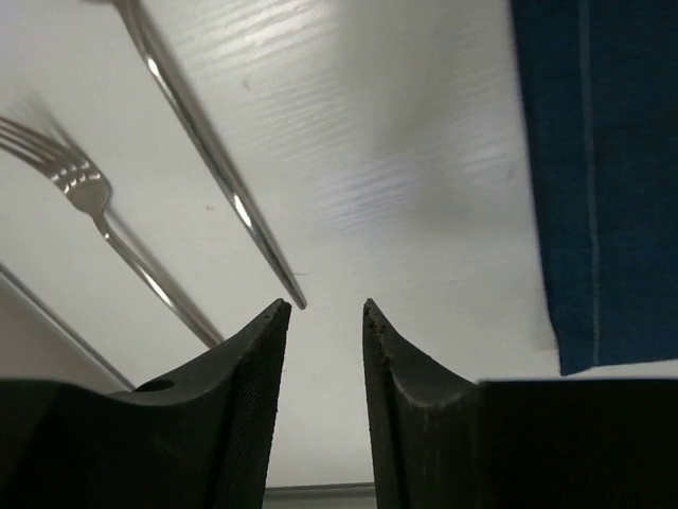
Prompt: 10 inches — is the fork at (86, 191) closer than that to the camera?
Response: yes

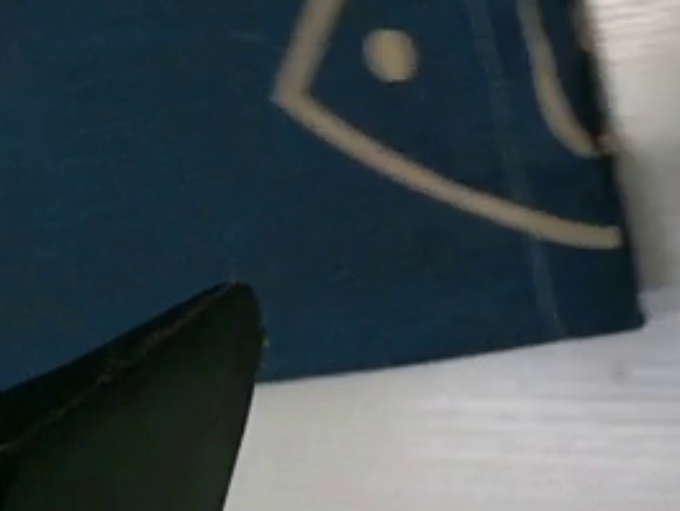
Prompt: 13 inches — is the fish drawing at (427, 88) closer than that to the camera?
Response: yes

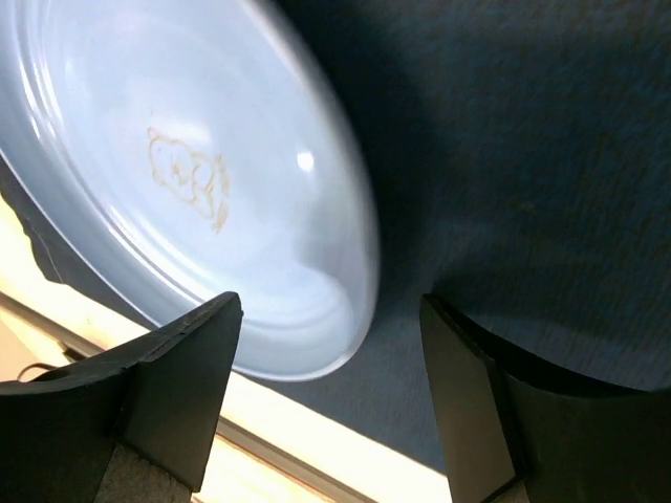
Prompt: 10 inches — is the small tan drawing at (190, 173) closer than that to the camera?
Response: yes

